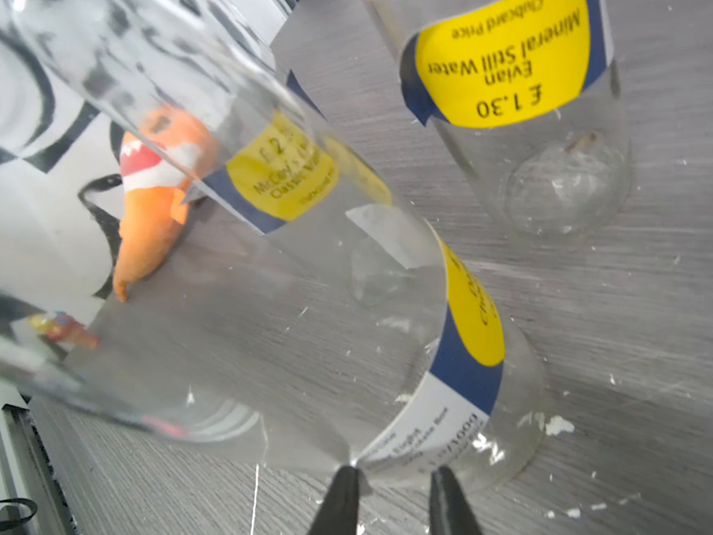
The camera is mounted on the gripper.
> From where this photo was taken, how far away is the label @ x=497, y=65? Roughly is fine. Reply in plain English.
I'd estimate 5 in.
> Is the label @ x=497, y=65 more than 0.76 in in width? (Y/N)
Y.
